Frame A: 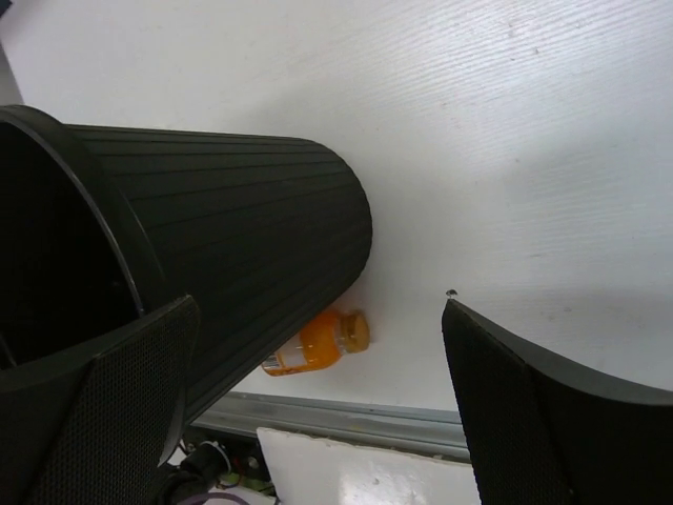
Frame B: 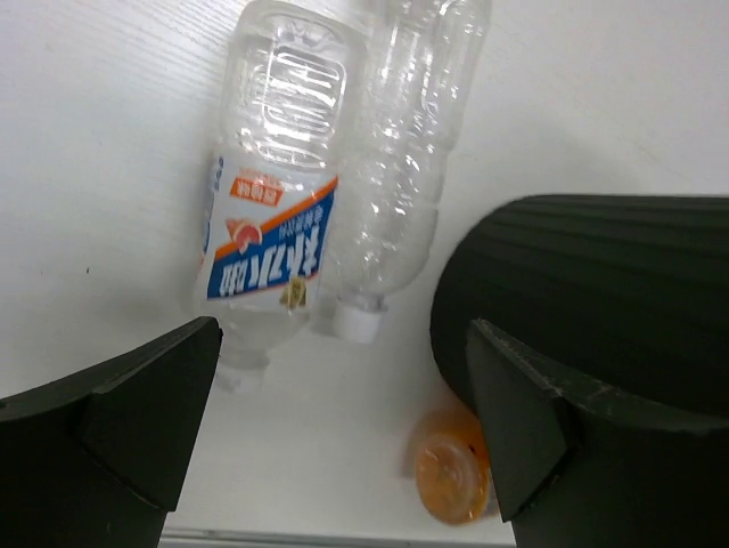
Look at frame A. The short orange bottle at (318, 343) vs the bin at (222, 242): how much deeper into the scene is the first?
approximately 0.195 m
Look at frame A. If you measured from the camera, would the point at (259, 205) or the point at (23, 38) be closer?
the point at (259, 205)
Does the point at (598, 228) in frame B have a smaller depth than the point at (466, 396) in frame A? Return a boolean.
false
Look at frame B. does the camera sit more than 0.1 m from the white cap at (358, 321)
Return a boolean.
true
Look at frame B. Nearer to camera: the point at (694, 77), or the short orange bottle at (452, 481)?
the short orange bottle at (452, 481)
